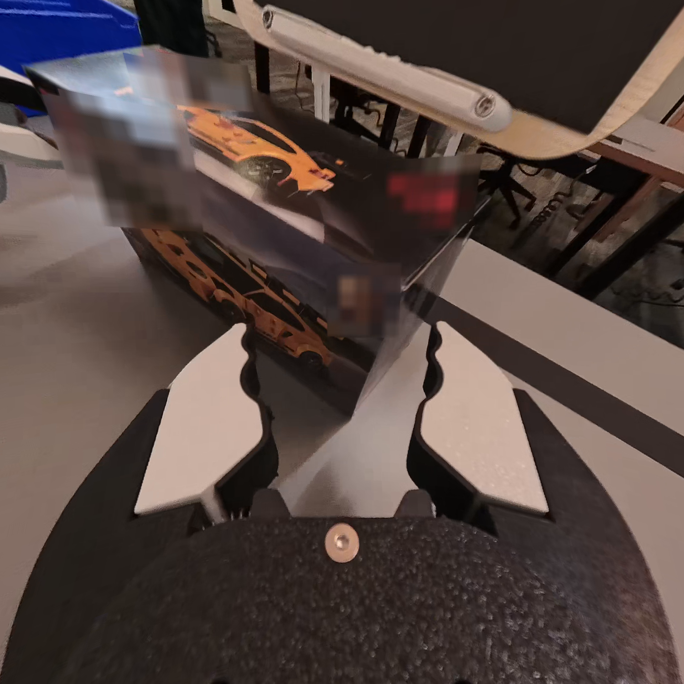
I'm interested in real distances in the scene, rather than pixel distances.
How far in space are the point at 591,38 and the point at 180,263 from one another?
0.942ft

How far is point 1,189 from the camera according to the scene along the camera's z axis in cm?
18.9

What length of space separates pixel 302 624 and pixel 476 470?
45 millimetres

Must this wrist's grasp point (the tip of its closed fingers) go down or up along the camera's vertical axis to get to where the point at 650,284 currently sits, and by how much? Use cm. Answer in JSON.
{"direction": "up", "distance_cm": 35.1}

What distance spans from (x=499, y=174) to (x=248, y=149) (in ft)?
7.31

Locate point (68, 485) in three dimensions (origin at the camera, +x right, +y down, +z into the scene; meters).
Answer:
(-0.159, 0.083, 0.167)

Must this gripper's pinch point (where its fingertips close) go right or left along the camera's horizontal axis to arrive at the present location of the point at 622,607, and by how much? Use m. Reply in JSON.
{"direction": "right", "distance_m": 0.044}

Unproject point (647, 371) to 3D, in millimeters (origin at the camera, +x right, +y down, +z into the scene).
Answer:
(328, 31, 308)

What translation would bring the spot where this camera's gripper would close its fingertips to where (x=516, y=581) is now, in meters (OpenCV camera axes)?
(0.027, 0.046, -0.099)

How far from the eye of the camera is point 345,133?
0.17 meters

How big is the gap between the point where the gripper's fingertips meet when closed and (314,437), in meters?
0.10

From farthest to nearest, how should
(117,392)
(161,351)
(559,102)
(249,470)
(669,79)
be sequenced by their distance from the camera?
(669,79) → (161,351) → (117,392) → (559,102) → (249,470)

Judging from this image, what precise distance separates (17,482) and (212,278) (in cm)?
16.0

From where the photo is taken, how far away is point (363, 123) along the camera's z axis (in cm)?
246.2

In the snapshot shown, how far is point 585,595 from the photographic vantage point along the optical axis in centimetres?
4.7

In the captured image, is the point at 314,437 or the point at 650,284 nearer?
the point at 314,437

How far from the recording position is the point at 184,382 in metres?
0.09

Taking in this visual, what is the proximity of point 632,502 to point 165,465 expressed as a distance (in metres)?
0.32

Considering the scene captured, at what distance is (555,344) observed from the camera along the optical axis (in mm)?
308

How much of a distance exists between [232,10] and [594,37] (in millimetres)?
2206

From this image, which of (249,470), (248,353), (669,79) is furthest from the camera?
(669,79)

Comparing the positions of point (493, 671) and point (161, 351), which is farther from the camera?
point (161, 351)

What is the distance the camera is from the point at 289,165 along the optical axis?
5.50 inches

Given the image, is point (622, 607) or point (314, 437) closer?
point (622, 607)

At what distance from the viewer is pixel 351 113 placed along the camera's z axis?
1978 millimetres

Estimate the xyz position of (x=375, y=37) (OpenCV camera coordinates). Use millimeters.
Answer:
(24, -217, 205)

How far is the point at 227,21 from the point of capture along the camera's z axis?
3967mm
